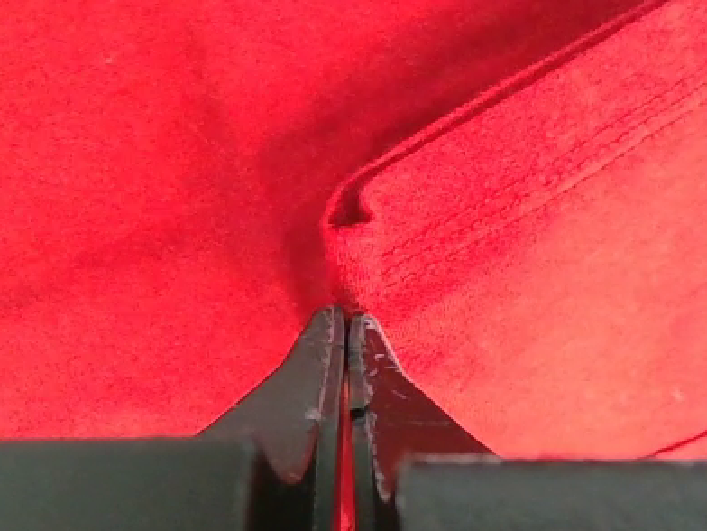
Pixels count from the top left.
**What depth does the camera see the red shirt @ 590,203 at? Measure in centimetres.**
18.1 centimetres

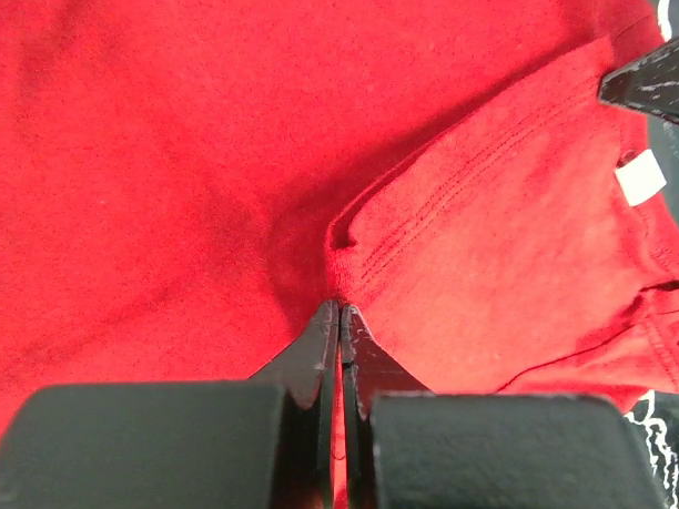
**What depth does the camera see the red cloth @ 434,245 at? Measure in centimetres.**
20.0 centimetres

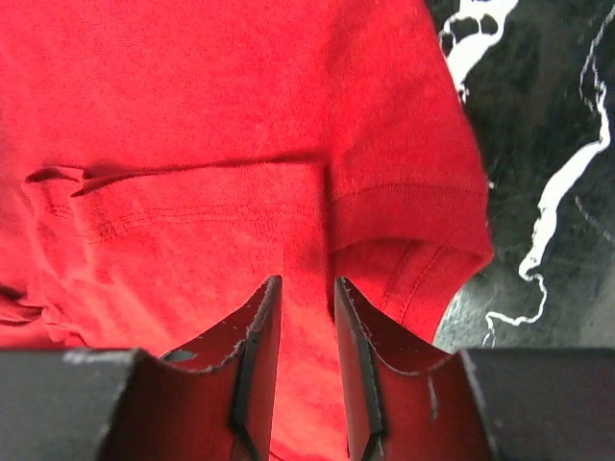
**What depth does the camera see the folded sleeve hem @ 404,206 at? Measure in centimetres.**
13.6 centimetres

